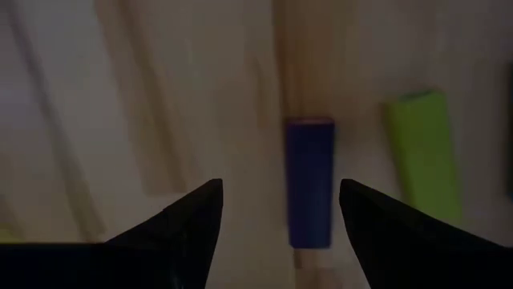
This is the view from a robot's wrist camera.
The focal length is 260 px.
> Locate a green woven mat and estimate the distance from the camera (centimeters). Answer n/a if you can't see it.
n/a
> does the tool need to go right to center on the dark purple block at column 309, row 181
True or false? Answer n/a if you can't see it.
True
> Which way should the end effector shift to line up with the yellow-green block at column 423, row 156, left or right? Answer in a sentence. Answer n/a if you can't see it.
It's right for the yellow-green block at column 423, row 156.
